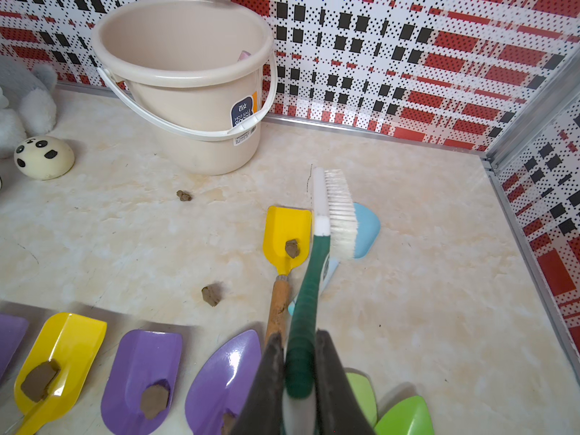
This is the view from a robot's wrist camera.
How far from the camera would you say the surface at (339, 166) is? Round it.
Answer: Around 0.47 m
How far from the camera would you say the surface at (345, 343) is? Round it.
Answer: Around 0.30 m
How far from the camera would you say the surface at (401, 269) is? Round it.
Answer: Around 0.36 m
How far from the camera would you say the surface at (578, 67) is? Round it.
Answer: Around 0.38 m
How far from the camera would you say the surface at (132, 232) is? Round it.
Answer: Around 0.36 m
